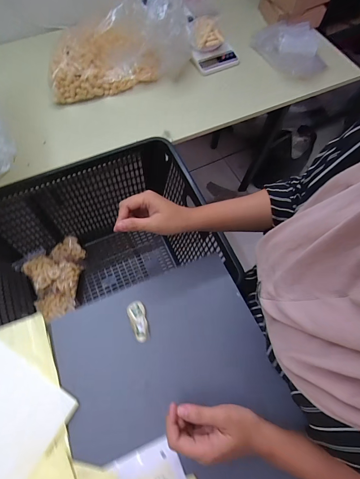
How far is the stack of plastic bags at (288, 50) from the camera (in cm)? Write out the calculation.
Edge pixels: (250, 45), (318, 45)
True size ~ 20.6 cm
Size in the image = 318 - 250 = 68 px
Focal length ~ 270 px
Distance = focal length * true size / size in the image = 270 * 20.6 / 68 = 81.8 cm
